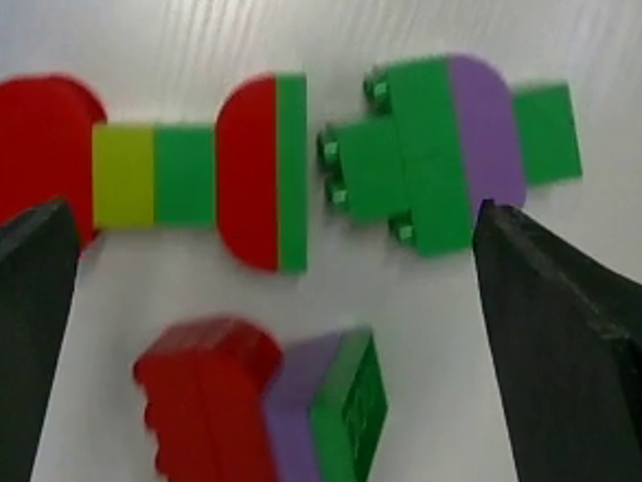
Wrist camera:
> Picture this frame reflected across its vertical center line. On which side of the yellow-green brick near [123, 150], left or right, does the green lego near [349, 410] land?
left
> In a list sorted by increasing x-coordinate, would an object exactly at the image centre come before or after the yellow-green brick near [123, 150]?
after
